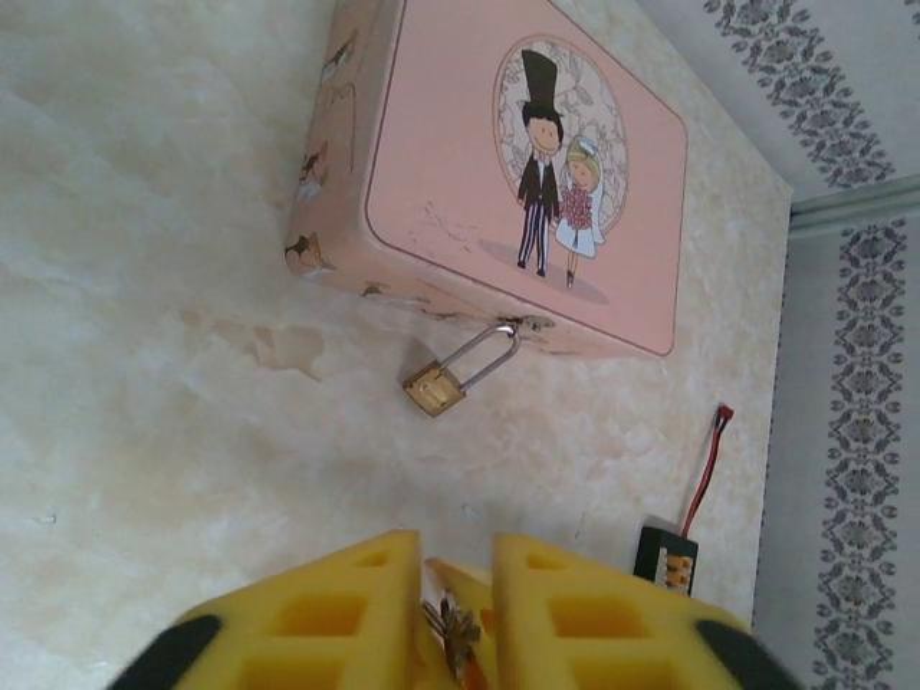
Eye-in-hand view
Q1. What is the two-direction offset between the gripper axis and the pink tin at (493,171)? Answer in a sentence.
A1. Move 1.9cm right and 2.8cm up to align with the pink tin.

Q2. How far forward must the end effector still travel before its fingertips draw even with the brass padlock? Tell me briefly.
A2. 22.2cm.

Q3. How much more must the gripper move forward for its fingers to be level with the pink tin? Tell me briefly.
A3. About 22.3cm along the axis.

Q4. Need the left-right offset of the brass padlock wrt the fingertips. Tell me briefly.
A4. Best guess: 1.3cm left.

